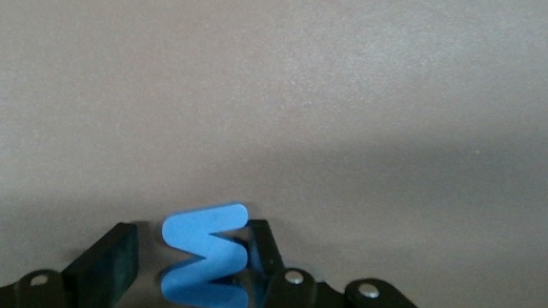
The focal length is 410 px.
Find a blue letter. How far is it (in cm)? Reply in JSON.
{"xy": [188, 231], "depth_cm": 14.3}
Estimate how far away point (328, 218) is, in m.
0.157
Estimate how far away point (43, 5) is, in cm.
15.8
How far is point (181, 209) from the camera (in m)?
0.153
